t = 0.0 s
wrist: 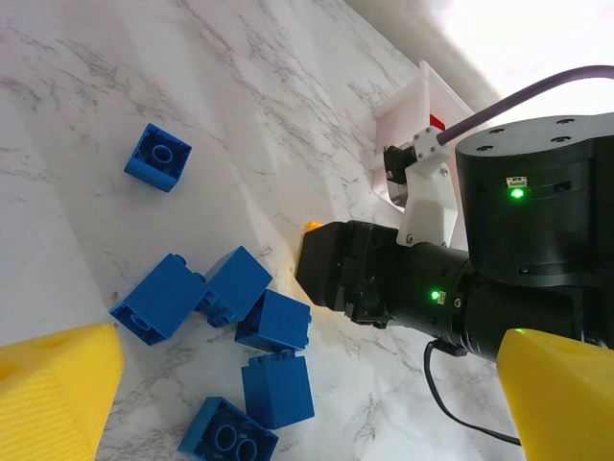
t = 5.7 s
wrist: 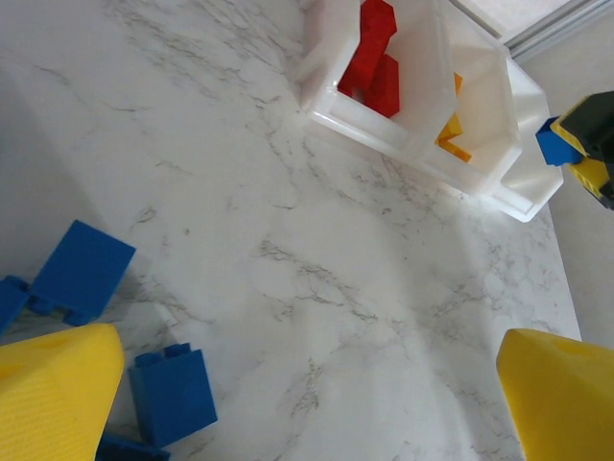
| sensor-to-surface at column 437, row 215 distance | 42.0 centimeters |
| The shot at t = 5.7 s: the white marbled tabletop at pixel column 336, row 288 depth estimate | 30.6 centimeters |
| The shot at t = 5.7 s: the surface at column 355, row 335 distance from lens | 30.5 centimeters |
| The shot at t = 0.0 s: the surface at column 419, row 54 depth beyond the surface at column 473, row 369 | 21.4 centimeters |
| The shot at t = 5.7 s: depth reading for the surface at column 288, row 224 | 29.4 centimeters |
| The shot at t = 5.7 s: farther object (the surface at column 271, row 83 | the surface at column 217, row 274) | The surface at column 271, row 83 |
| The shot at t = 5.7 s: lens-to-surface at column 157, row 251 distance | 22.9 centimeters |
